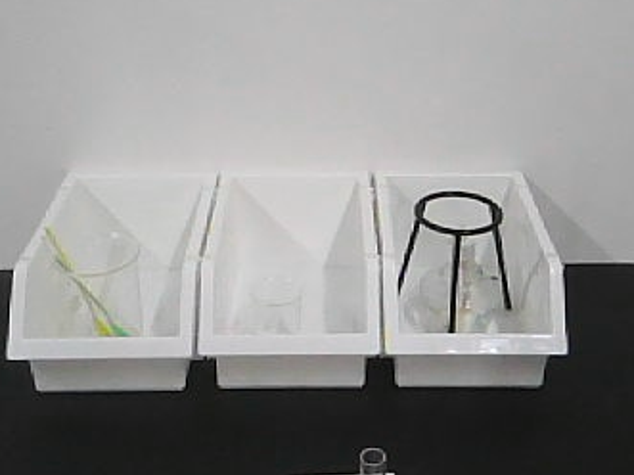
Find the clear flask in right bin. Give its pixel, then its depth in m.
(462, 294), 0.898 m
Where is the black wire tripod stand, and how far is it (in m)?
(458, 211), 0.981 m
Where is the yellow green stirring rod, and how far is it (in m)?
(104, 316), 0.903 m
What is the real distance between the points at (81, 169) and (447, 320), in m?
0.403
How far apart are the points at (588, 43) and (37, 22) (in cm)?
53.8
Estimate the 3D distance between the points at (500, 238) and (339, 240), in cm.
16.9
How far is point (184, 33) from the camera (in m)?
0.916
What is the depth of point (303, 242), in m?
0.997
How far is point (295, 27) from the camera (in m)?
0.919
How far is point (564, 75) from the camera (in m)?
0.935
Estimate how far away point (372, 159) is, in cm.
97.6
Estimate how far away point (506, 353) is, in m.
0.800
